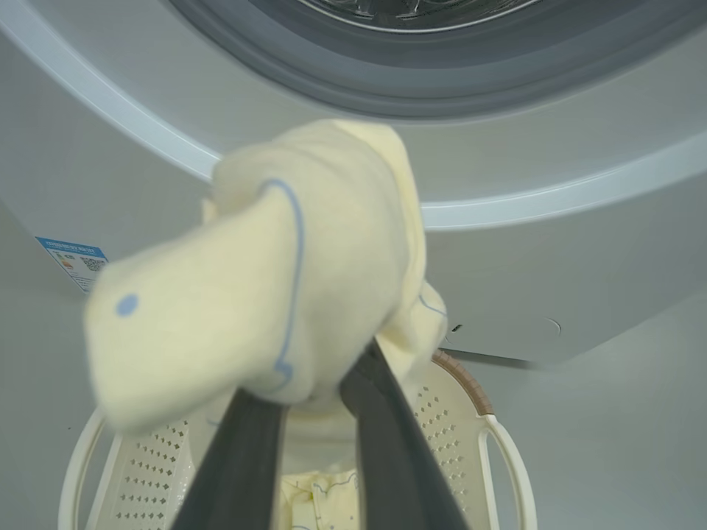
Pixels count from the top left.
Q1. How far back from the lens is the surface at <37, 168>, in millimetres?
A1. 245 millimetres

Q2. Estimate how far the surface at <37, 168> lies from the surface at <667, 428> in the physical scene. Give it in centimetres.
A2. 75.4 centimetres

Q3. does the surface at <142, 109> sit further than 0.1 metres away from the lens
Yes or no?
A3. Yes

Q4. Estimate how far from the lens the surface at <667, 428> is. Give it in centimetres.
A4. 49.9 centimetres

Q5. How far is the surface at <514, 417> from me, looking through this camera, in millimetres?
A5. 466 millimetres

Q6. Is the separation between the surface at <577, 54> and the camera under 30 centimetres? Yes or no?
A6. Yes

